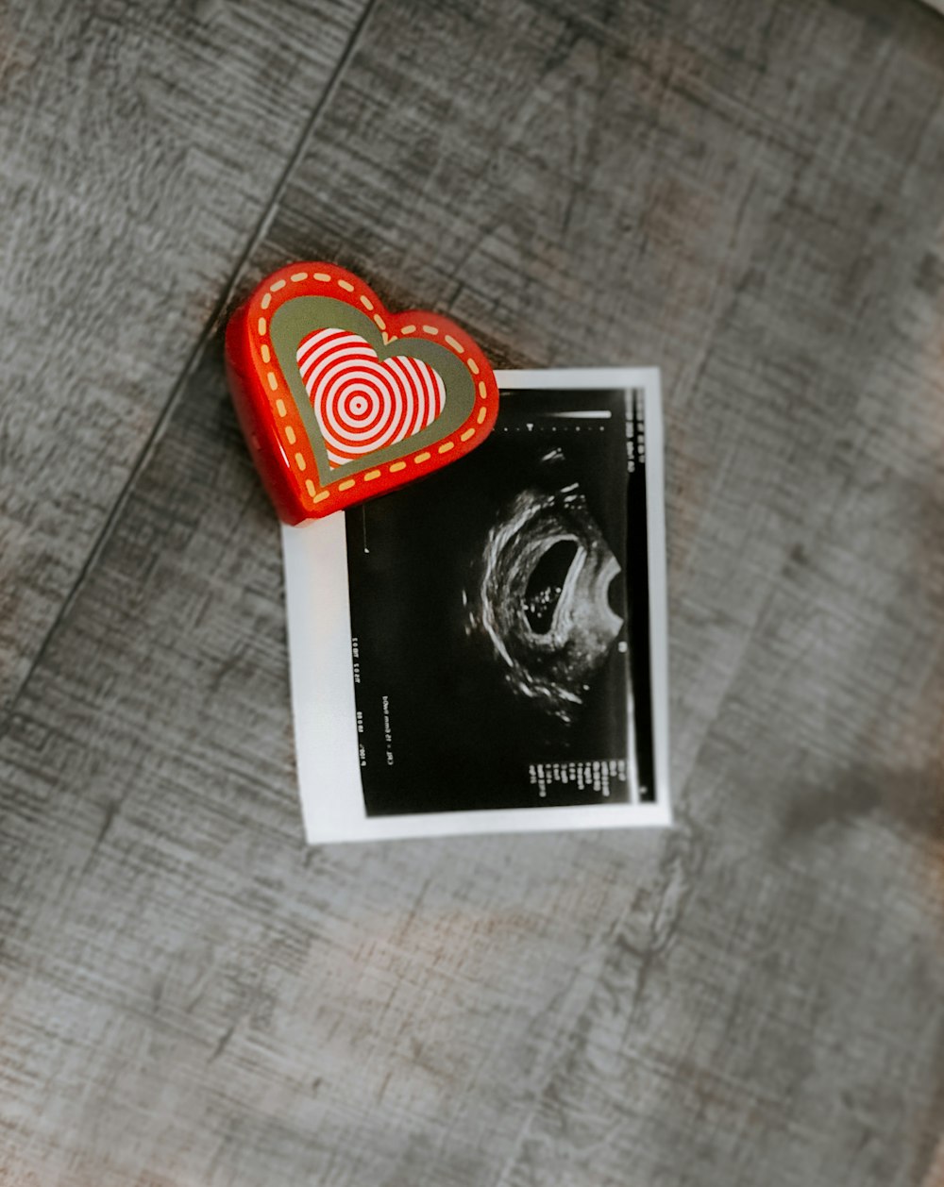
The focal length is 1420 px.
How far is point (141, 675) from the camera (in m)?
0.330
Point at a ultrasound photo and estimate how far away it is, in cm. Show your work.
Location: (508, 617)
Opposite edges: (462, 810), (565, 390)
Apparent size = √((565 - 462)² + (810 - 390)²) = 432 px
Real size ≈ 10.4 cm
Distance = focal length × real size / apparent size = 1420 × 10.4 / 432 = 34.2 cm
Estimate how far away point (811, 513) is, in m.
0.352
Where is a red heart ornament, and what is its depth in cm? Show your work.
Location: (349, 391)
Opposite edges: (226, 350), (487, 433)
Apparent size = √((487 - 226)² + (433 - 350)²) = 274 px
Real size ≈ 6.1 cm
Distance = focal length × real size / apparent size = 1420 × 6.1 / 274 = 31.6 cm
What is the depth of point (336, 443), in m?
0.314
